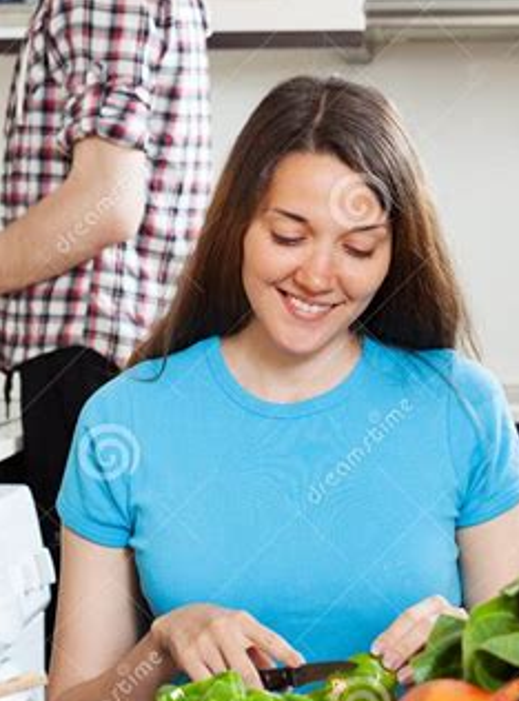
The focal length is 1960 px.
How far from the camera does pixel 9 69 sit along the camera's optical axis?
3.66 m

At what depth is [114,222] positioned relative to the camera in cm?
250

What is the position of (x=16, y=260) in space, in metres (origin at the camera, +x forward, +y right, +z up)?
(2.53, -0.31, 0.12)

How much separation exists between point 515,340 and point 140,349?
1.82 meters

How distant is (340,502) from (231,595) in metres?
0.13

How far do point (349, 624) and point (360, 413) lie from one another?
8.3 inches

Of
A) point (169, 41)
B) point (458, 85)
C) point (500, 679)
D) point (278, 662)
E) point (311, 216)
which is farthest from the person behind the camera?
point (458, 85)

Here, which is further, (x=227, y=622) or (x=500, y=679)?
(x=227, y=622)

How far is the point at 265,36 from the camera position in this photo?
10.9 feet

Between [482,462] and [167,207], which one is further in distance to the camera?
[167,207]

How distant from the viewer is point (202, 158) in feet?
8.87

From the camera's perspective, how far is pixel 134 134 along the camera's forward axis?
2.48m

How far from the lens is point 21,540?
107 inches

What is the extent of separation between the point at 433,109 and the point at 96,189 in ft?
4.35

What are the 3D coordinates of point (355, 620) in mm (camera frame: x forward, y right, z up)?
(1788, 88, -245)

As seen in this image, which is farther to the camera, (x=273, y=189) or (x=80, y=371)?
(x=80, y=371)

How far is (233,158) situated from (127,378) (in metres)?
0.23

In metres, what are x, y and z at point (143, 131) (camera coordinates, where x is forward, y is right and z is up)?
(2.50, -0.15, 0.28)

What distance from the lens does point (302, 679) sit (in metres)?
1.46

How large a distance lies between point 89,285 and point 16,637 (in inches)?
19.8

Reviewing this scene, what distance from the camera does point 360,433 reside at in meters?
1.86

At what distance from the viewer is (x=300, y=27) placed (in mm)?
3309

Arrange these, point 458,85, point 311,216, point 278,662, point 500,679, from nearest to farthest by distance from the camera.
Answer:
point 500,679
point 278,662
point 311,216
point 458,85
